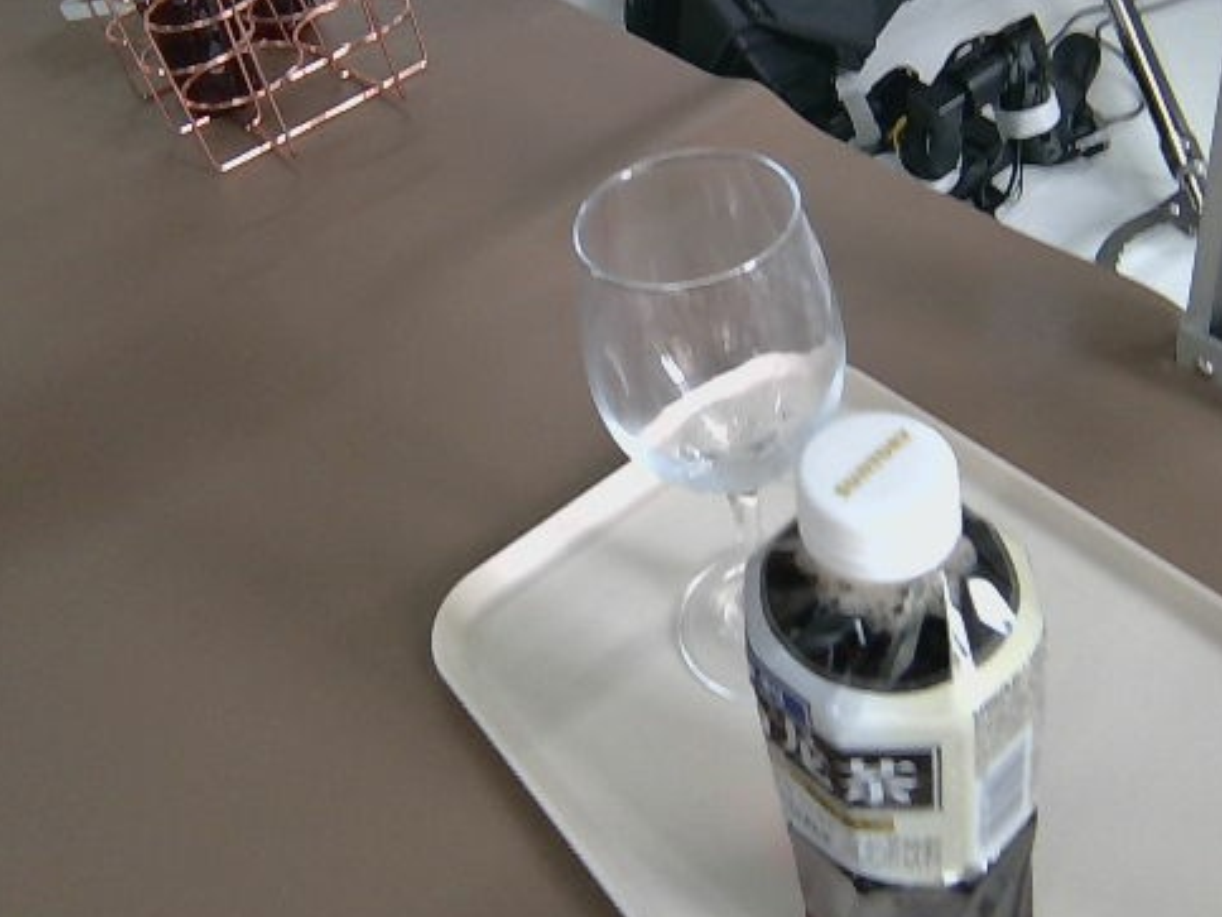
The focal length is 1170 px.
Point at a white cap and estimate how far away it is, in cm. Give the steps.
Position in the image: (877, 491)
Opposite edges: (799, 497), (960, 497)
Size in the image = 960 - 799 = 161 px
Physical size ≈ 3.6 cm
Depth = focal length · physical size / size in the image = 1170 · 3.6 / 161 = 26.2 cm
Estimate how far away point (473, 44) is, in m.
1.038
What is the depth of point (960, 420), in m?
0.545
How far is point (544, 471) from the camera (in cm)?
57.1
